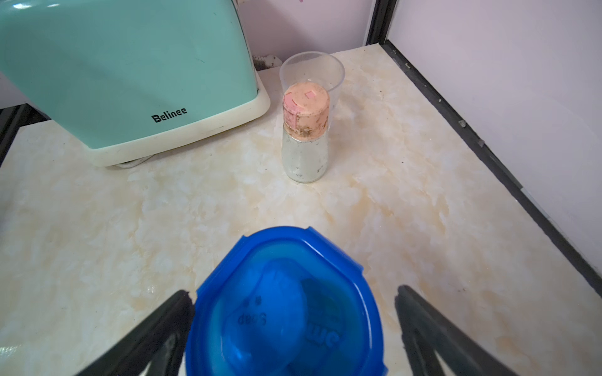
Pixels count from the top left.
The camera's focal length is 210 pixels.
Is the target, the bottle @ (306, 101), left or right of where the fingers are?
right
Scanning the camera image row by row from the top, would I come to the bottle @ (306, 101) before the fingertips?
yes
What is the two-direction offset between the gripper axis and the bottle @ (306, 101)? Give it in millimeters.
right: 11 millimeters and up: 61 millimeters
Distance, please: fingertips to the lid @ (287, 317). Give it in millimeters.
7 millimeters
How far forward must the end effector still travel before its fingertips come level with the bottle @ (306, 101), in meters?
0.155 meters
